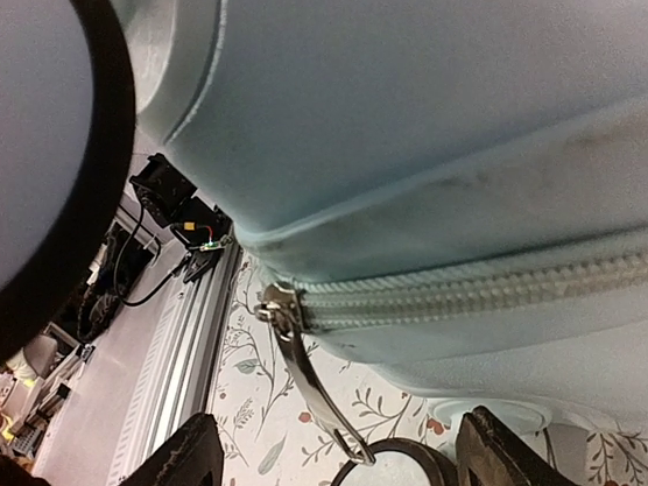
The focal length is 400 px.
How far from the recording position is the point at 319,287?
74 millimetres

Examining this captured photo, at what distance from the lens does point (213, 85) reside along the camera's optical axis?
0.050 m

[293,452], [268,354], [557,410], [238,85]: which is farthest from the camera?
[268,354]

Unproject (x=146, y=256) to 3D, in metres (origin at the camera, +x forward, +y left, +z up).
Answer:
(0.891, 0.427, -0.036)

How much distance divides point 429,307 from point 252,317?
31.6cm

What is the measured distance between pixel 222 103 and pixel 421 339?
5.1cm

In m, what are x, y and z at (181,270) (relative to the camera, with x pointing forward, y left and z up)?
(0.629, 0.236, -0.047)

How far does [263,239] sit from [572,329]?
0.056 meters

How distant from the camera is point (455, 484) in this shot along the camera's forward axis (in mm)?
97

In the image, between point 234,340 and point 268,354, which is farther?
point 234,340

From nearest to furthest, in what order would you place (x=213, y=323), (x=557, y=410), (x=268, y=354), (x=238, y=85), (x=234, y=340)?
(x=238, y=85) → (x=557, y=410) → (x=268, y=354) → (x=234, y=340) → (x=213, y=323)

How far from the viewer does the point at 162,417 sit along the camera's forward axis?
1.121 feet

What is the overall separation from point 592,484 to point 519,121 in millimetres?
141

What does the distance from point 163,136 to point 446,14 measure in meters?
0.049

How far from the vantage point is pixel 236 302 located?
407 millimetres

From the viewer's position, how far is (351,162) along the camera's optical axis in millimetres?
51

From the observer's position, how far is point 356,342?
77 millimetres

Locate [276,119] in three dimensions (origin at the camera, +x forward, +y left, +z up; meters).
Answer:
(0.051, 0.006, 0.016)

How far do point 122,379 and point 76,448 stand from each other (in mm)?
139

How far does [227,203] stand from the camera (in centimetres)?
7.1

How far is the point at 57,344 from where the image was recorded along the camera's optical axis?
8.345 ft

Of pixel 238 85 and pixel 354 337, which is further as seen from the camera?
pixel 354 337

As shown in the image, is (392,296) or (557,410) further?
(557,410)
